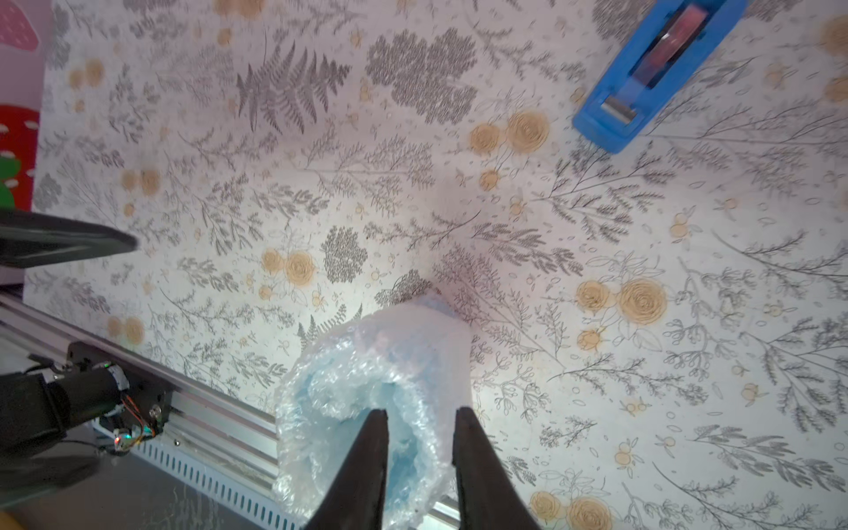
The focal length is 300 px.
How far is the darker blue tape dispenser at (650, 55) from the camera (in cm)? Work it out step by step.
Physical span ≈ 5.2 cm
Opposite edges: (631, 38), (684, 84)
Apparent span = √((684 - 631)² + (84 - 38)²) = 70 px
Distance = focal length · physical span / apparent span = 300 · 5.2 / 70 = 22.3 cm
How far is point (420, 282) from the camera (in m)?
0.322
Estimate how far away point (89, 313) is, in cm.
44.6
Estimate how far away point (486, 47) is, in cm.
29.8
